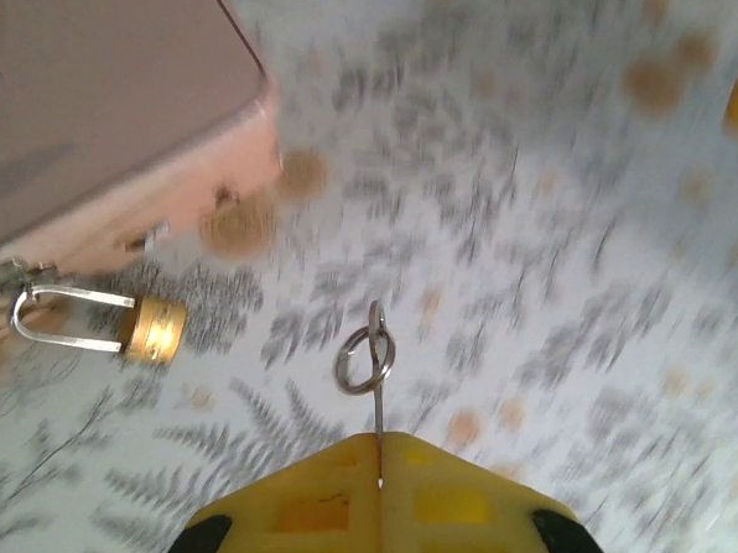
* **estimated depth of the pink tin seen at [98, 109]:** 0.17 m
* **depth reading for the spot at pixel [77, 427]:** 0.23 m
* **range to the small brass padlock seen at [154, 328]:** 0.22 m
